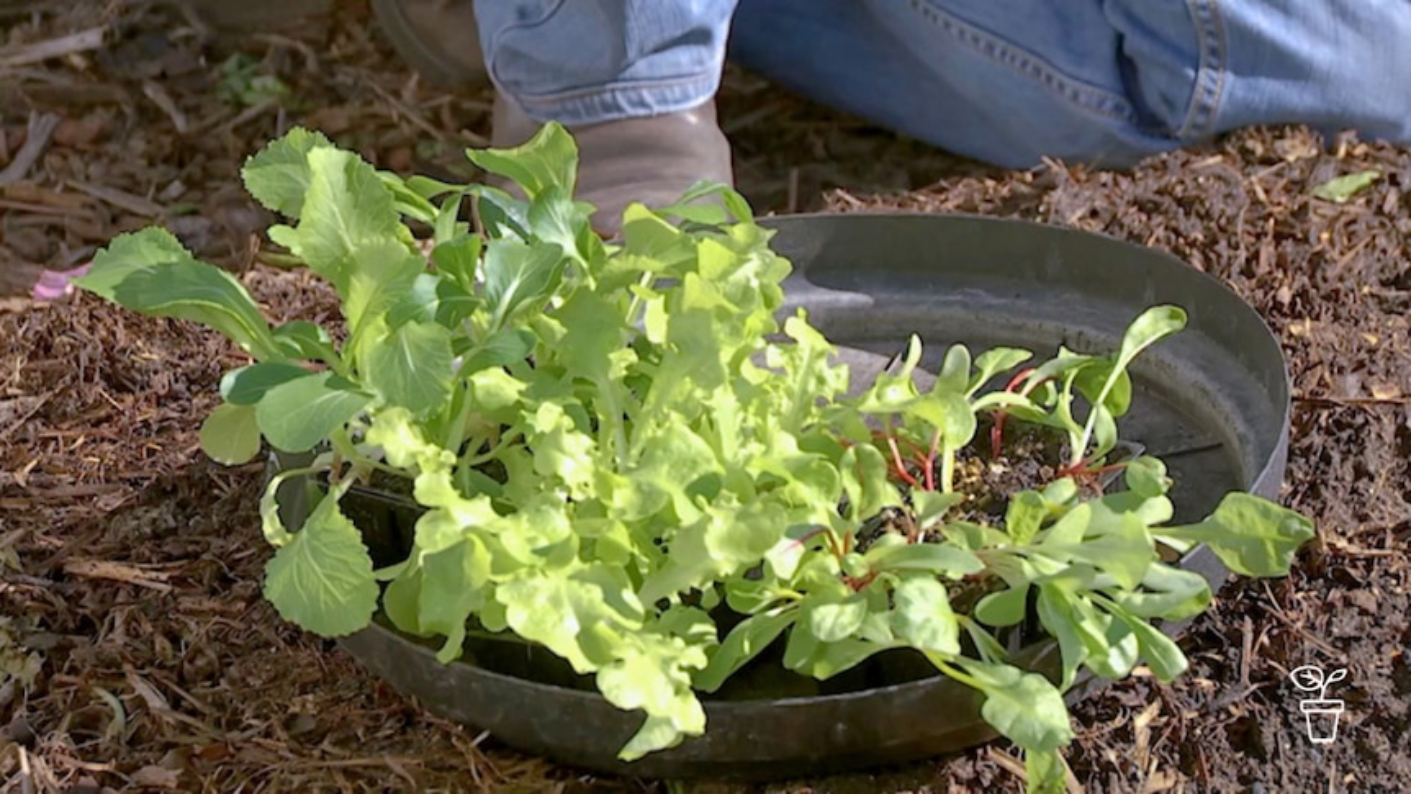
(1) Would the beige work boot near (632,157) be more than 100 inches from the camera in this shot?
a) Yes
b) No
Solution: b
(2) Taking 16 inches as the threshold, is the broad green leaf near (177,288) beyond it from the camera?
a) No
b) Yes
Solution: b
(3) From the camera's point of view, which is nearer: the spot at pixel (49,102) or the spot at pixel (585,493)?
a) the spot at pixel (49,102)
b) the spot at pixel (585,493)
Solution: b
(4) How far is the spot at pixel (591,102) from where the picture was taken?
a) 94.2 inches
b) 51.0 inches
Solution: b
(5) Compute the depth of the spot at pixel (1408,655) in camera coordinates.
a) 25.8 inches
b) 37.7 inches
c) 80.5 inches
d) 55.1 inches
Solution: b
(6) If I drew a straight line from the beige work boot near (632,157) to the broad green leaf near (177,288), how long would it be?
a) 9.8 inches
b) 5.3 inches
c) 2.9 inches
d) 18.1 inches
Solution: d
